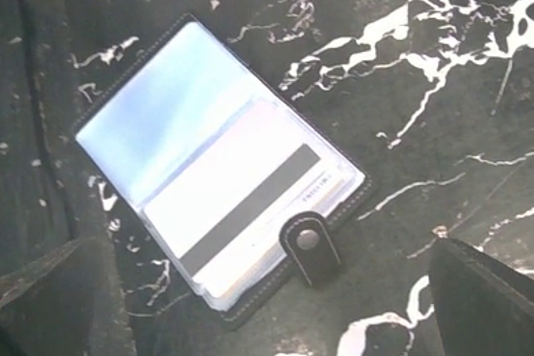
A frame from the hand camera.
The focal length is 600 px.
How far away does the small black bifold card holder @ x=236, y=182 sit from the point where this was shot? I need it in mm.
About 300 mm.

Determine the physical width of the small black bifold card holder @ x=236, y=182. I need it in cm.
9.7 cm

